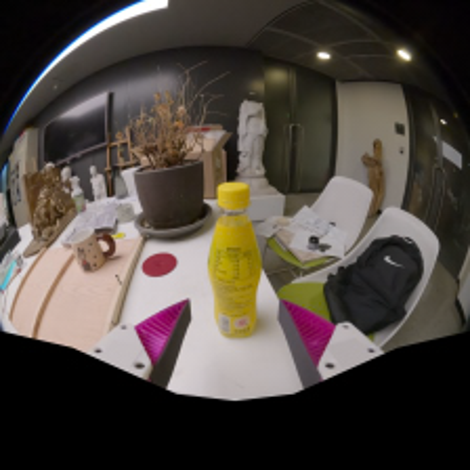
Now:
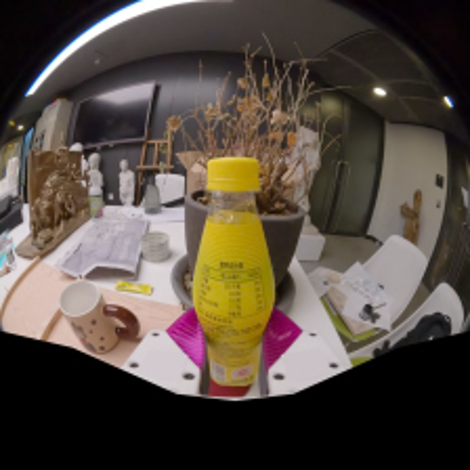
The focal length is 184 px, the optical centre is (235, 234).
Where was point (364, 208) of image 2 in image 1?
[324, 165]
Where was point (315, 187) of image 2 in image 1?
[270, 152]
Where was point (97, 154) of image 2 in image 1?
[68, 167]
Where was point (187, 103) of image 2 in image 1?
[139, 103]
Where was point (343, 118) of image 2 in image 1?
[289, 85]
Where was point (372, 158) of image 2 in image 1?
[325, 117]
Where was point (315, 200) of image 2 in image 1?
[273, 164]
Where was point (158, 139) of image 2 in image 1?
[119, 140]
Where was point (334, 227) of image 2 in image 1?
[297, 186]
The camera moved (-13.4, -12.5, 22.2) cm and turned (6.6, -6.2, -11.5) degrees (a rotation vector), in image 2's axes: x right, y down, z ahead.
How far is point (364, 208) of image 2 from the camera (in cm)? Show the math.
In image 1: (324, 165)
Lens distortion: too large to triangulate
Depth ≈ 295.8 cm
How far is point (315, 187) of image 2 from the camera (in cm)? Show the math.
In image 1: (270, 152)
Lens distortion: too large to triangulate
Depth ≈ 273.6 cm
